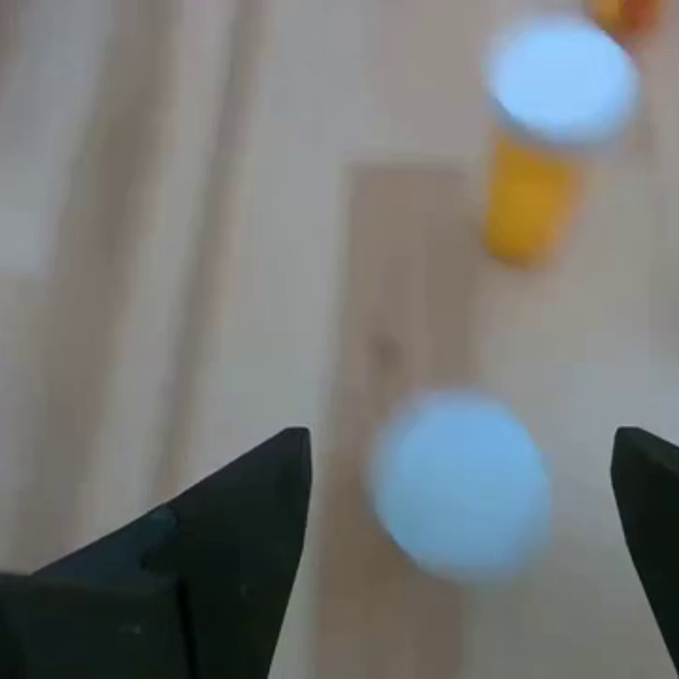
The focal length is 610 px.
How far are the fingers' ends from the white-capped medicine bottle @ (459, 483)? About 0.8 inches.
